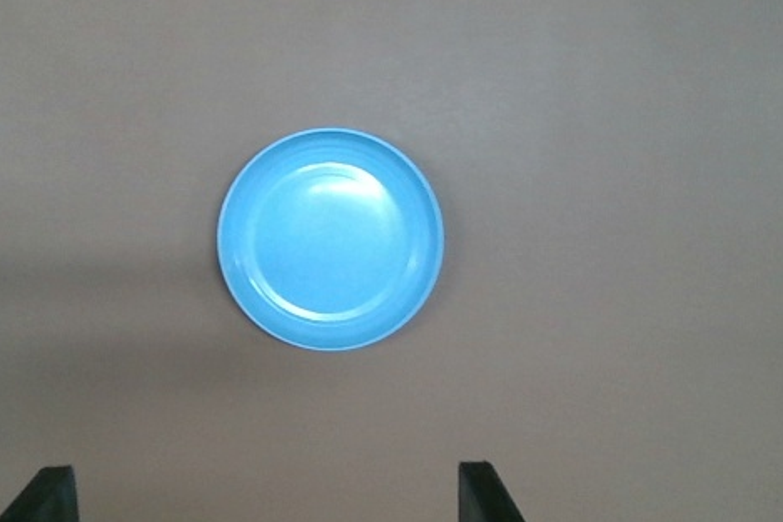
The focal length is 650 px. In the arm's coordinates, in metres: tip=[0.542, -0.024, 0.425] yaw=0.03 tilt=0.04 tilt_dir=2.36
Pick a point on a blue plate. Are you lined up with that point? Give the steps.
Blue plate: pixel (333, 240)
Spot straight below the gripper: (307, 261)
Error right in the image ≈ 0.023 m
Error up in the image ≈ 0.017 m
Image right, in the arm's axes = (cos(yaw), sin(yaw)) = (cos(0.03), sin(0.03)) = (1.000, 0.030)
Image up, in the arm's axes = (-sin(yaw), cos(yaw)) = (-0.030, 1.000)
Move = error right × image right + error up × image up = 0.023 × (1.000, 0.030) + 0.017 × (-0.030, 1.000) = (0.022, 0.018) m
Target = tip + move = (0.542, -0.024) + (0.022, 0.018) = (0.564, -0.006) m
Length of the move = √(0.022² + 0.018²) = 0.028 m
Lined up (within 0.02 m)? 0.028 ≥ 0.02, so no
